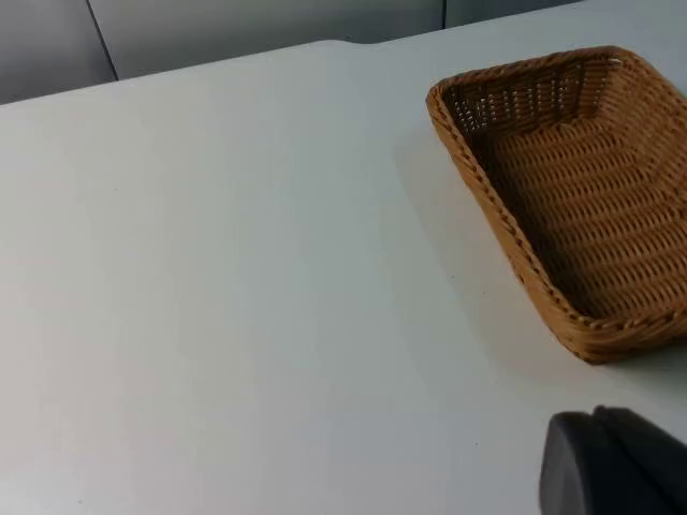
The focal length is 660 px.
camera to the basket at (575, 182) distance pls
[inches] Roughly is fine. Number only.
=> 22
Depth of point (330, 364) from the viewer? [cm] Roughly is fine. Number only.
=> 47
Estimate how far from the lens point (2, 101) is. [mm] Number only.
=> 789
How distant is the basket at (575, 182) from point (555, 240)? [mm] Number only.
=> 72
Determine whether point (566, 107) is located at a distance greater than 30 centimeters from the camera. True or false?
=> true
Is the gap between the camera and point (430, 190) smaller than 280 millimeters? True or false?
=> false
